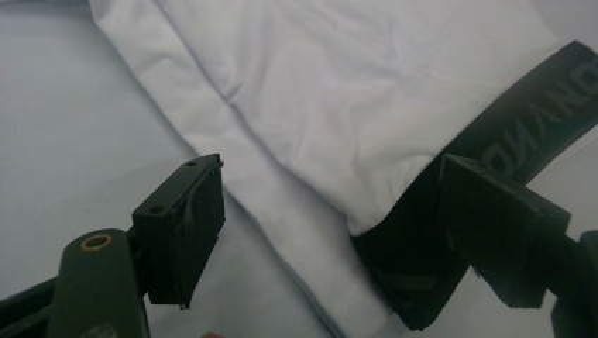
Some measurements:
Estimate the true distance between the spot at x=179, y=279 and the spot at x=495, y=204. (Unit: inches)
They're about 2.9 inches apart.
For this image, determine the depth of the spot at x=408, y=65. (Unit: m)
I'd estimate 0.145 meters.
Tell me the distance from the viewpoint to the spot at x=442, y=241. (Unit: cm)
Maybe 9.2 centimeters.
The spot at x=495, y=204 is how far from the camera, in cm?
7.2 centimeters, roughly.
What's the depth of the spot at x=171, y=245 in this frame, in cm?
Somewhere near 6.4 centimeters.
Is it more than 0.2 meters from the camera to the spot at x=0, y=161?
No
